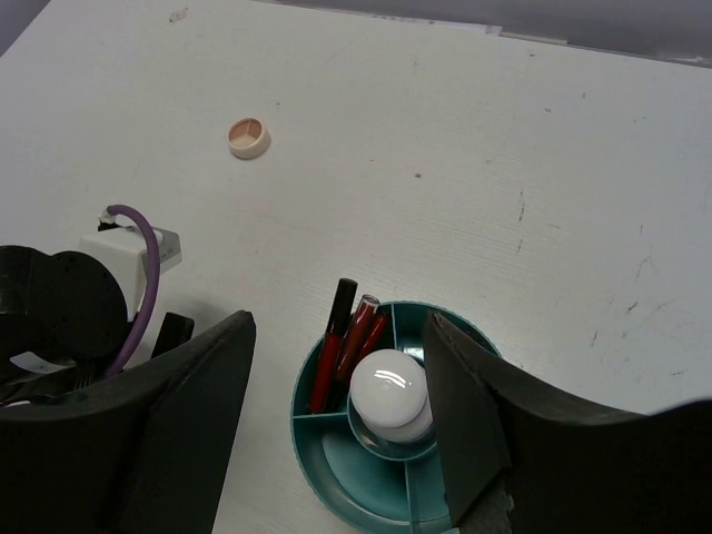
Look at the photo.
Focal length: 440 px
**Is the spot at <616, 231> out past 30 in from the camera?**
No.

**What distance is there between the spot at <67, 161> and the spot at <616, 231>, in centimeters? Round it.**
I get 65 cm.

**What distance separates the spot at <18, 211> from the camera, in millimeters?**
It's 544 mm away.

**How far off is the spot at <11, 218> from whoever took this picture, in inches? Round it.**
It's roughly 21 in from the lens.

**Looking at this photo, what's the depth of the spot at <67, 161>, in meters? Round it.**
0.56 m or so.

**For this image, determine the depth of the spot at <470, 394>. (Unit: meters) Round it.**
0.09 m.

